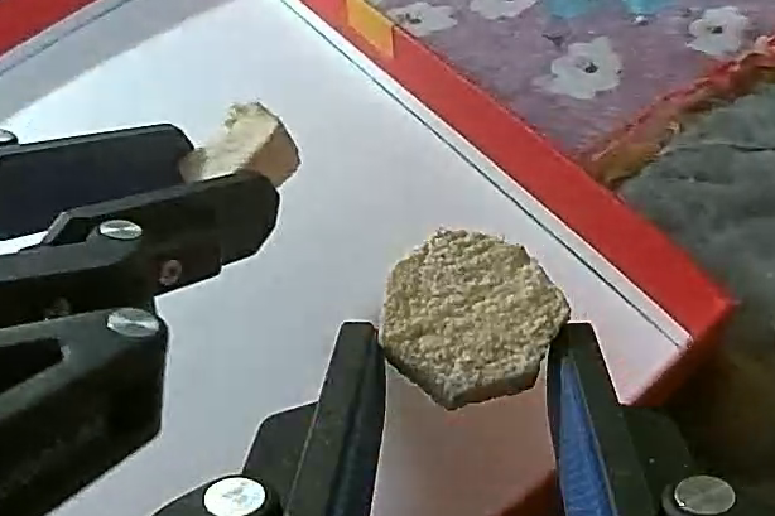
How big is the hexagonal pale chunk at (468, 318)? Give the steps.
Actual size ≈ 2.7 cm
Edges: (415, 382), (525, 251)
Size in pixels = sqrt((525 - 415)^2 + (382 - 251)^2) = 171 px
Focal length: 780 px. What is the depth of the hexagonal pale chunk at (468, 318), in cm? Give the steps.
Depth = focal length * actual size / size in pixels = 780 * 2.7 / 171 = 12.3 cm
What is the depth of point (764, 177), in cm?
19.6
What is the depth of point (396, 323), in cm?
11.6
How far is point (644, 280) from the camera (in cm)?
16.6
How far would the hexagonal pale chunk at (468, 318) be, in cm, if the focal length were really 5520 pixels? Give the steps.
Depth = focal length * actual size / size in pixels = 5520 * 2.7 / 171 = 87.2 cm
